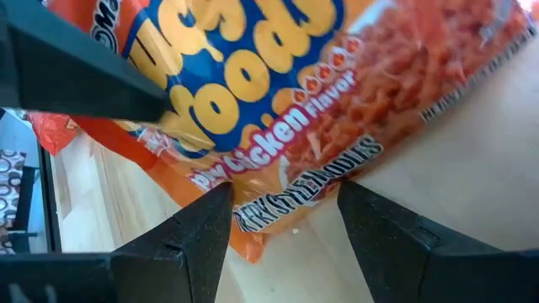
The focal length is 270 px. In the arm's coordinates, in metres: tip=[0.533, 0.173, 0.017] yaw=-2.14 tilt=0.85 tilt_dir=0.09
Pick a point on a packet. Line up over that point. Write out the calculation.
Packet: pixel (306, 81)
Going straight down, the gripper lands at: (294, 196)
Offset right in the image ~ 0.023 m
Offset up in the image ~ 0.027 m
Image right, in the arm's axes = (cos(yaw), sin(yaw)) = (cos(-2.14), sin(-2.14)) = (-0.539, -0.842)
Image up, in the arm's axes = (-sin(yaw), cos(yaw)) = (0.842, -0.539)
Move = offset right * image right + offset up * image up = 0.023 * (-0.539, -0.842) + 0.027 * (0.842, -0.539) = (0.010, -0.034) m
Goal = tip + move = (0.533, 0.173) + (0.010, -0.034) = (0.543, 0.139) m
Distance to move = sqrt(0.010**2 + (-0.034)**2) = 0.035 m
Lined up to begin with (within 0.02 m)? 0.035 >= 0.02, so no
